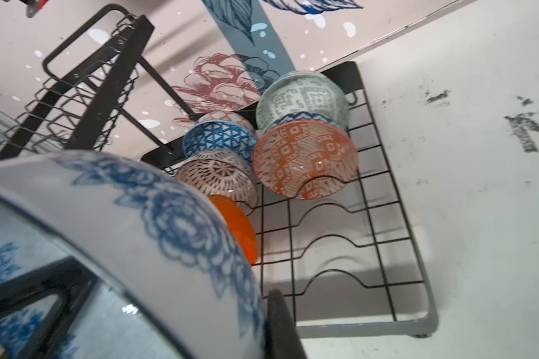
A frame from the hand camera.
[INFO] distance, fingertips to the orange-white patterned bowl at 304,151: 27.7 cm.
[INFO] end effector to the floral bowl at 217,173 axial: 23.4 cm.
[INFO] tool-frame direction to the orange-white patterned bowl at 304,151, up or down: Down.
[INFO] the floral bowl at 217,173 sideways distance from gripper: 4.4 cm to the left.
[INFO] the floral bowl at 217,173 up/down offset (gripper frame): 9.7 cm down.
